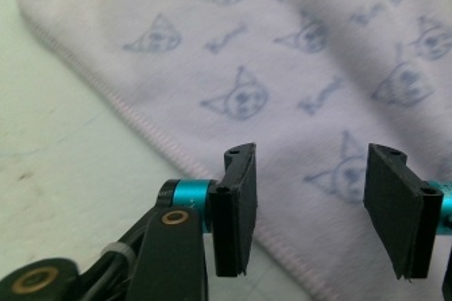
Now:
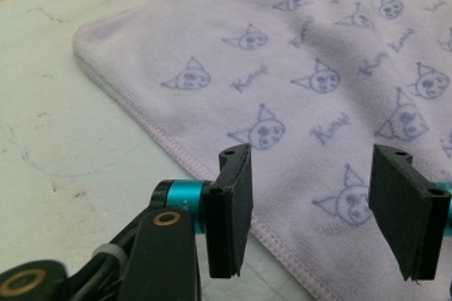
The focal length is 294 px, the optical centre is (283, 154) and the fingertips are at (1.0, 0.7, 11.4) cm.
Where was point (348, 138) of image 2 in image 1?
[343, 103]
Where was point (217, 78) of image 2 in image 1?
[189, 39]
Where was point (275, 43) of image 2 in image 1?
out of view
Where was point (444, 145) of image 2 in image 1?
[451, 111]
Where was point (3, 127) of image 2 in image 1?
out of view
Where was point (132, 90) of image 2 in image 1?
[89, 54]
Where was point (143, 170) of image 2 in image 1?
[101, 146]
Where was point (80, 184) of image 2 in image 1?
[25, 164]
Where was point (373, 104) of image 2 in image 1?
[369, 64]
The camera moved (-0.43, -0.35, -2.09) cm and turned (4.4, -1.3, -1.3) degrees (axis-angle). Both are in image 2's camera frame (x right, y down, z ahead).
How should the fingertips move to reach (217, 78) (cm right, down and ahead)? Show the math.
In image 1: (189, 39)
Lens distortion: small
With the camera's turn undone = (189, 39) rotated by (-4.4, 1.3, 1.3) degrees = (201, 63)
Shift in x = 201 − 217 = -16 px
Pixels from centre = 201 − 283 = -82 px
Depth = (focal length × move right − pixels from centre × move ahead) ÷ shift = (294 × (-0.43) − (-82) × (-2.09)) ÷ (-16) = (-126.42 − 171.38) ÷ (-16) = -297.8 ÷ (-16) = 18.6 cm
Right of the camera = (x − centre x) × depth ÷ focal length = (217 − 283) × 18.6 ÷ 294 = -4.2 cm
Down from the camera = (y − centre y) × depth ÷ focal length = (78 − 154) × 18.6 ÷ 294 = -4.8 cm
From the fingertips = (right, down, depth) − fingertips = (-4.2, -4.8, 18.6) − (1.0, 0.7, 11.4) = (-5.2, -5.5, 7.2) cm
Between the fingers? no
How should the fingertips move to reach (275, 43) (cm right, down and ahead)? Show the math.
In image 1: out of view, so can't triangulate
Depth ≈ 20.2 cm
Right of the camera = (x − centre x) × depth ÷ focal length = (275 − 283) × 20.2 ÷ 294 = -0.5 cm
Down from the camera = (y − centre y) × depth ÷ focal length = (43 − 154) × 20.2 ÷ 294 = -7.6 cm
From the fingertips = (right, down, depth) − fingertips = (-0.5, -7.6, 20.2) − (1.0, 0.7, 11.4) = (-1.5, -8.3, 8.8) cm
Between the fingers? no
